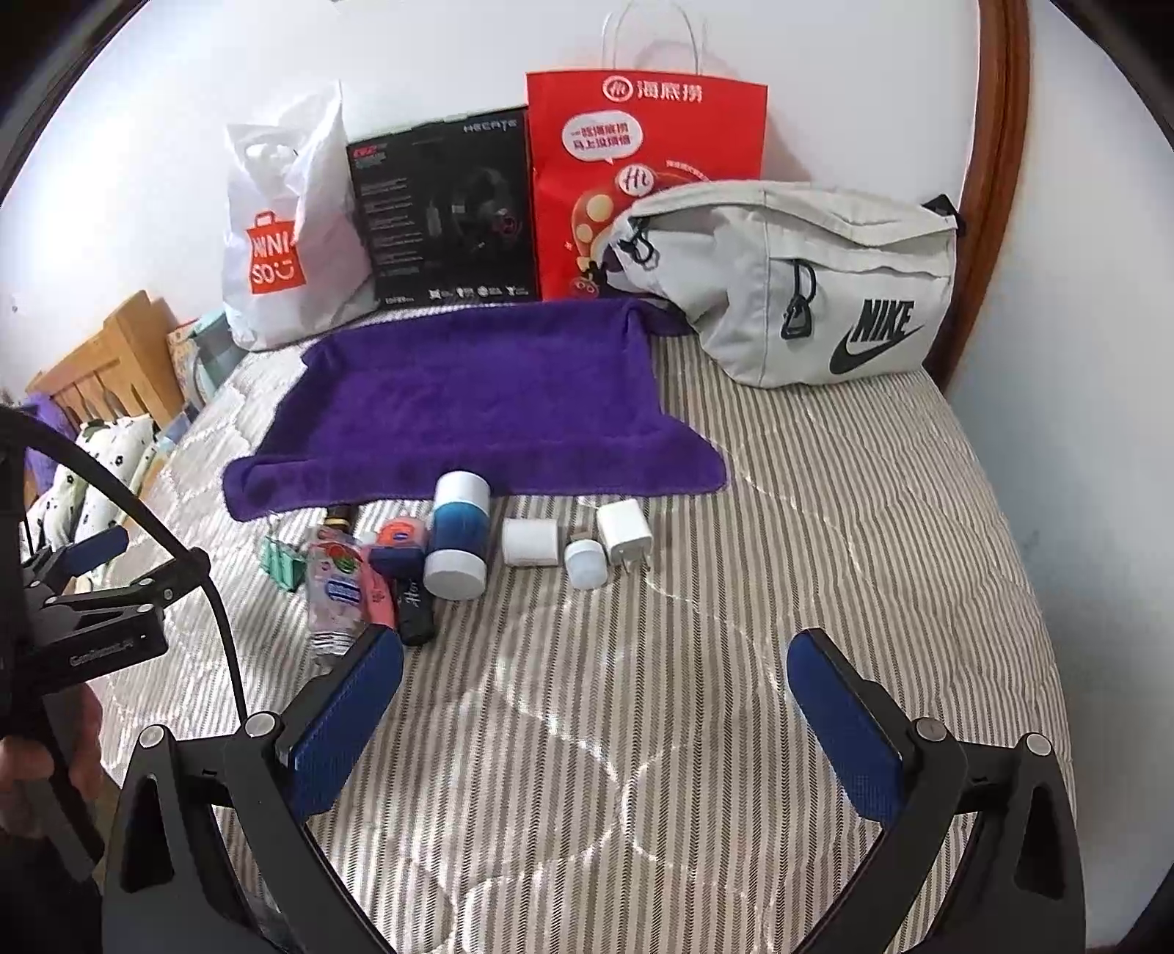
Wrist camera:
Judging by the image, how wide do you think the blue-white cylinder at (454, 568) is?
~3.4 cm.

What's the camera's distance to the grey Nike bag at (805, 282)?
~30.0 cm.

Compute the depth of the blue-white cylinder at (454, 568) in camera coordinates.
~23.7 cm.

